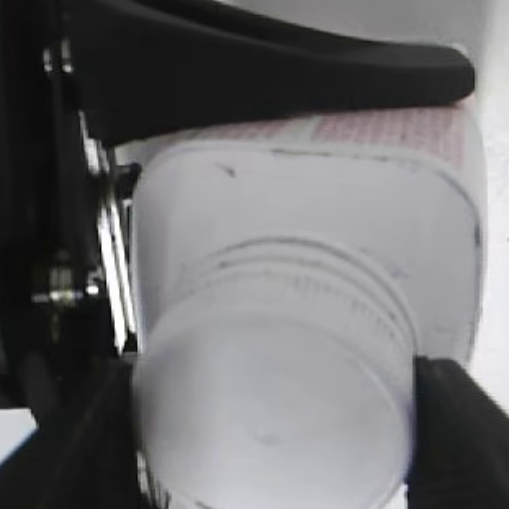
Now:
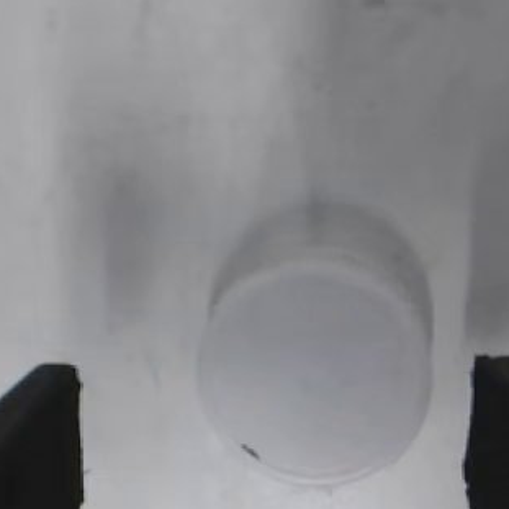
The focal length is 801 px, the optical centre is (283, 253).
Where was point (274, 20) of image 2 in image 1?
out of view
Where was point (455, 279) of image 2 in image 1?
out of view
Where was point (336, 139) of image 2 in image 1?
out of view
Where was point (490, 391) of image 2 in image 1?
on the gripper
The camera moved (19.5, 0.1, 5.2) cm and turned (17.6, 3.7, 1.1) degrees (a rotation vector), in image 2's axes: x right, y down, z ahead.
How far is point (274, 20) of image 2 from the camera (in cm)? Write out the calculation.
In image 1: out of view, so can't triangulate
Depth ~ 12.5 cm
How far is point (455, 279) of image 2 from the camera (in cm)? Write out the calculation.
In image 1: out of view, so can't triangulate
Depth ~ 13.0 cm
